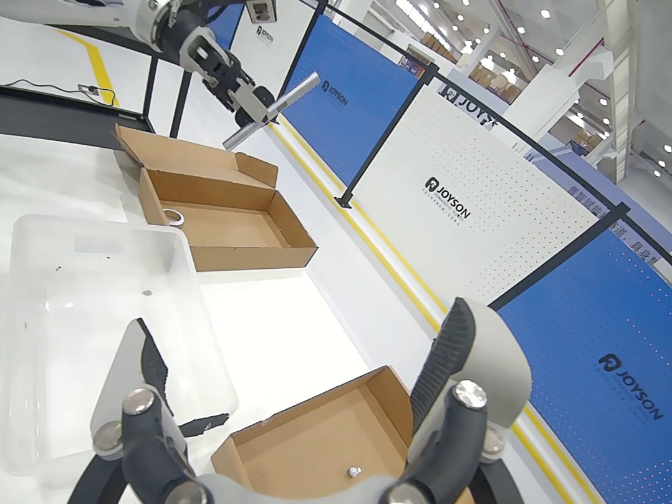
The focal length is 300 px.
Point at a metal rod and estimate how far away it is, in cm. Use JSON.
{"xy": [429, 73], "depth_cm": 191.9}
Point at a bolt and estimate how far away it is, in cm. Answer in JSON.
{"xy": [138, 400], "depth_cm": 8.1}
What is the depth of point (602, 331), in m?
1.48
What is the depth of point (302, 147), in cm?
257.9
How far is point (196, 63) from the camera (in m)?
0.34
